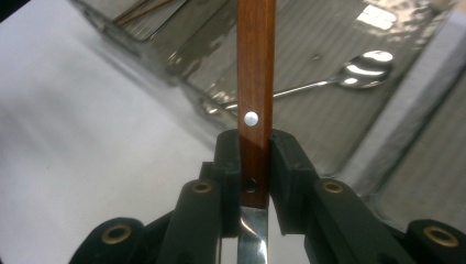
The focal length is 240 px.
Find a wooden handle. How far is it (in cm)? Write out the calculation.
Pixel: (259, 59)
Opposite edges: (239, 103), (272, 103)
Size in pixels = 272 - 239 = 33 px
Real size ≈ 1.1 cm
Depth = focal length × real size / size in pixels = 240 × 1.1 / 33 = 8.0 cm
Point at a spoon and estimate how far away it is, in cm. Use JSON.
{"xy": [366, 70], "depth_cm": 24.5}
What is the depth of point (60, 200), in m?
0.24
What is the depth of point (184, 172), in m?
0.24
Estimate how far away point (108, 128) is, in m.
0.27
